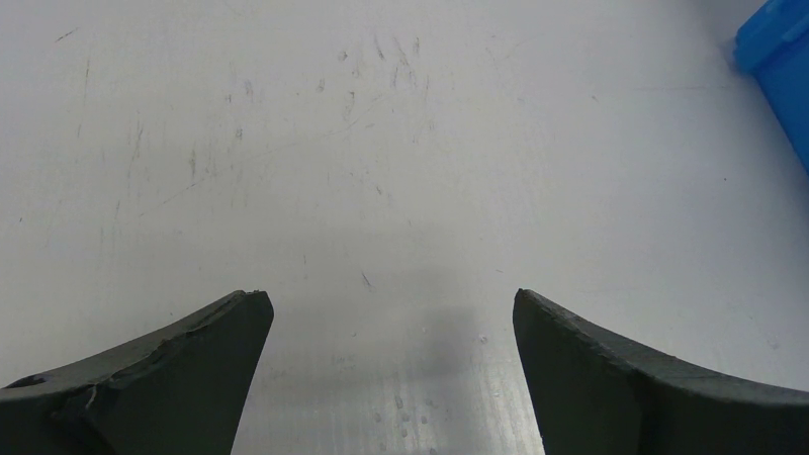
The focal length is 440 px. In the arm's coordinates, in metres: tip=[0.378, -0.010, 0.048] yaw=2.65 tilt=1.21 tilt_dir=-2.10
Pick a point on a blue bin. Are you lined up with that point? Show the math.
Blue bin: pixel (775, 35)
Going straight down, the gripper lands at: (377, 324)
Gap right in the picture: about 0.219 m
Gap up in the picture: about 0.159 m
Picture right, in the arm's axes = (cos(yaw), sin(yaw)) = (cos(2.65), sin(2.65)) = (-0.882, 0.472)
Picture up, in the arm's axes = (-sin(yaw), cos(yaw)) = (-0.472, -0.882)
Move = gap right * picture right + gap up * picture up = 0.219 * (-0.882, 0.472) + 0.159 * (-0.472, -0.882) = (-0.268, -0.037) m
Target = tip + move = (0.378, -0.010) + (-0.268, -0.037) = (0.110, -0.047) m
Length of the move = sqrt((-0.268)^2 + (-0.037)^2) = 0.271 m
Lined up (within 0.02 m)? 0.271 >= 0.02, so no
